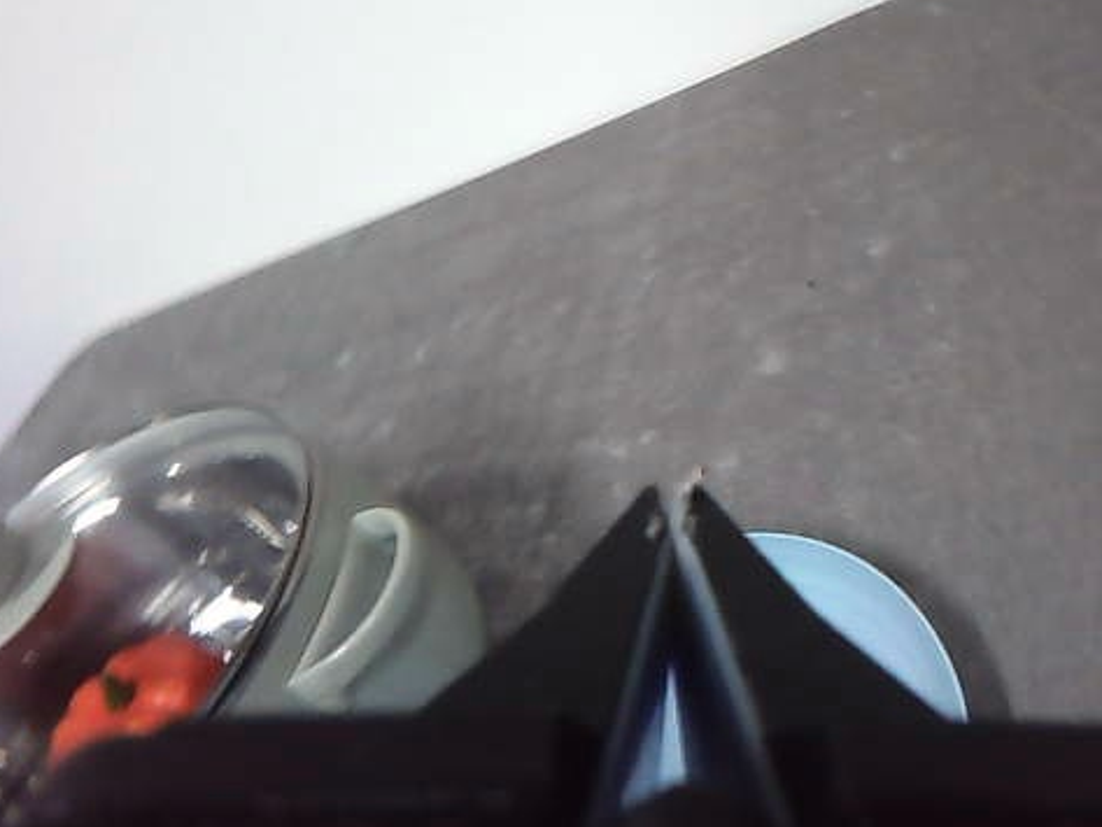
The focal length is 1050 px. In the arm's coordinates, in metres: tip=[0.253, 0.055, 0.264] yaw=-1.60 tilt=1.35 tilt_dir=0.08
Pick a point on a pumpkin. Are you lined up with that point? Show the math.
Pumpkin: pixel (131, 695)
Going straight down, the gripper lands: below the image
Gap right in the image ≈ -0.308 m
Gap up in the image ≈ 0.159 m
Image right, in the arm's axes = (cos(yaw), sin(yaw)) = (cos(-1.60), sin(-1.60)) = (-0.029, -1.000)
Image up, in the arm's axes = (-sin(yaw), cos(yaw)) = (1.000, -0.029)
Move = gap right · image right + gap up · image up = -0.308 · (-0.029, -1.000) + 0.159 · (1.000, -0.029) = (0.168, 0.303) m
Goal = tip + move = (0.253, 0.055) + (0.168, 0.303) = (0.421, 0.358) m
Length of the move = √(0.168² + 0.303²) = 0.346 m
Lined up (within 0.02 m)? 0.346 ≥ 0.02, so no
